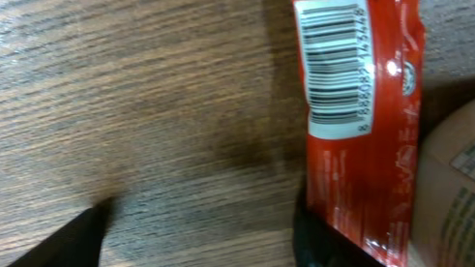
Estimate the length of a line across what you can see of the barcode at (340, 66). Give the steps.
True size ~ 1.5 cm
Edge pixels: (305, 71), (374, 63)
Size in the image = sqrt((374 - 305)**2 + (71 - 63)**2) = 69 px
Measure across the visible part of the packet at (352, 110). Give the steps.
True size ~ 2.6 cm
Edge pixels: (310, 109), (418, 112)
Size in the image = sqrt((418 - 310)**2 + (112 - 109)**2) = 108 px
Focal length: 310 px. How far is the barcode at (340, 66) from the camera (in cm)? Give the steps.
Distance from the camera = focal length * true size / size in the image = 310 * 1.5 / 69 = 6.7 cm
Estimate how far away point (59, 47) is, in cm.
7.8
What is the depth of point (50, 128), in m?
0.09
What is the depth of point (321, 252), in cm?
7.3
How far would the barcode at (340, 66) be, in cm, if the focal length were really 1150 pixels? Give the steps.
Distance from the camera = focal length * true size / size in the image = 1150 * 1.5 / 69 = 25.0 cm
